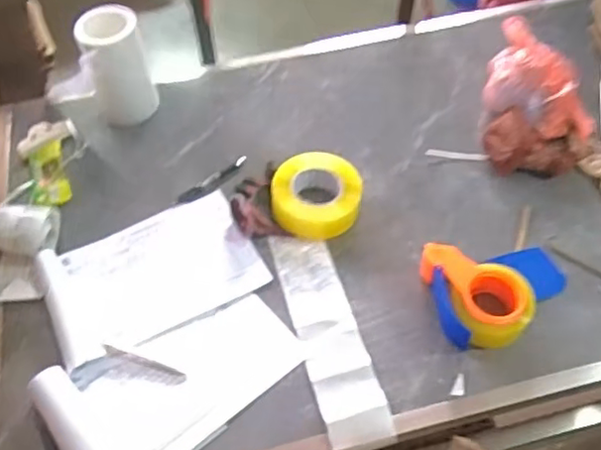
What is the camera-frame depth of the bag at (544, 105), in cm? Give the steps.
Edge pixels: (512, 16), (511, 172)
True size across the line of sight ~ 25.5 cm
Size in the image = sqrt((512 - 511)**2 + (172 - 16)**2) = 156 px
Focal length ~ 640 px
Distance = focal length * true size / size in the image = 640 * 25.5 / 156 = 104.6 cm
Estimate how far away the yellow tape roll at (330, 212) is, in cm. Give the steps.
Edge pixels: (270, 194), (362, 194)
True size across the line of sight ~ 14.1 cm
Size in the image = 362 - 270 = 92 px
Distance = focal length * true size / size in the image = 640 * 14.1 / 92 = 98.1 cm
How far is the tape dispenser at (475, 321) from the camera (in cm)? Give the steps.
Edge pixels: (421, 278), (566, 278)
True size across the line of sight ~ 19.6 cm
Size in the image = 566 - 421 = 145 px
Distance = focal length * true size / size in the image = 640 * 19.6 / 145 = 86.5 cm
